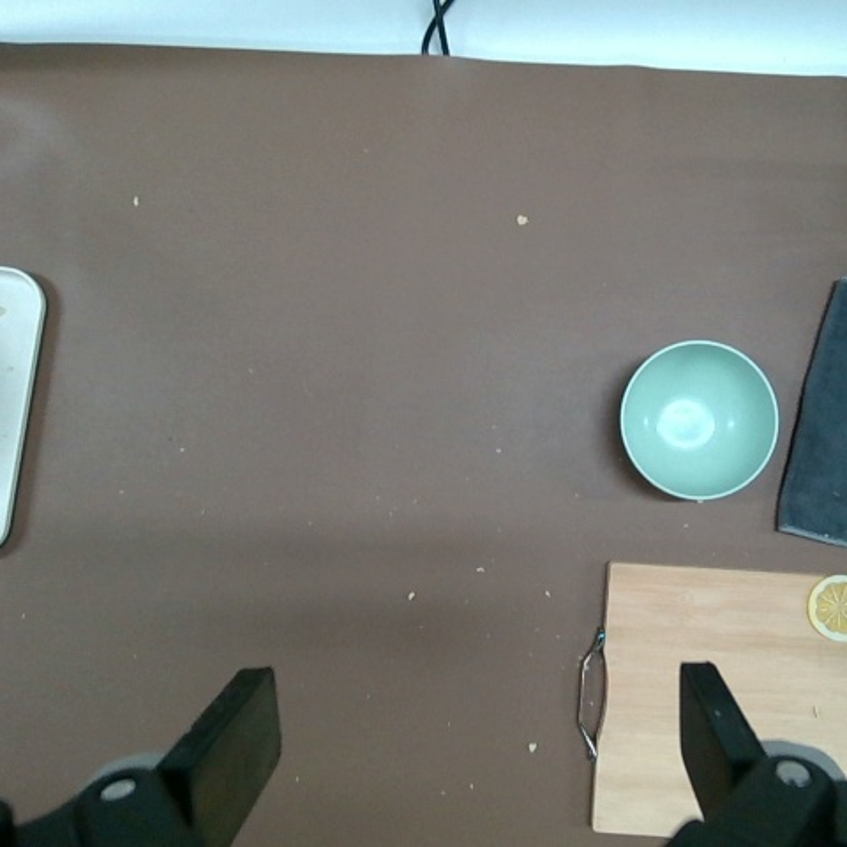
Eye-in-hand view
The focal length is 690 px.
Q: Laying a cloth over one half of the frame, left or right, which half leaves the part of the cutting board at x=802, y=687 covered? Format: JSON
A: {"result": "right"}
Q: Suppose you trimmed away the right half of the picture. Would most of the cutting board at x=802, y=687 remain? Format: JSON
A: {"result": "no"}
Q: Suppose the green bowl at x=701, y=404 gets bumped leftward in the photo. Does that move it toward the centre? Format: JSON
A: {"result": "yes"}
